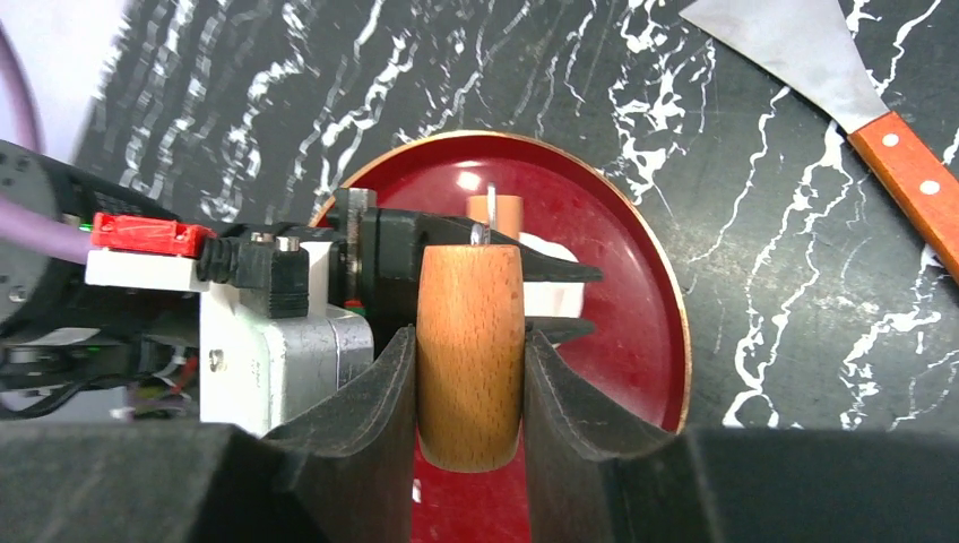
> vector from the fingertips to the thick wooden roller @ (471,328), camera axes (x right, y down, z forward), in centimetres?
(0.5, -0.4, -2.5)
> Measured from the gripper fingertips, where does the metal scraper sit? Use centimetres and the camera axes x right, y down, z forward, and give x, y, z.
(19.2, -16.3, 14.1)
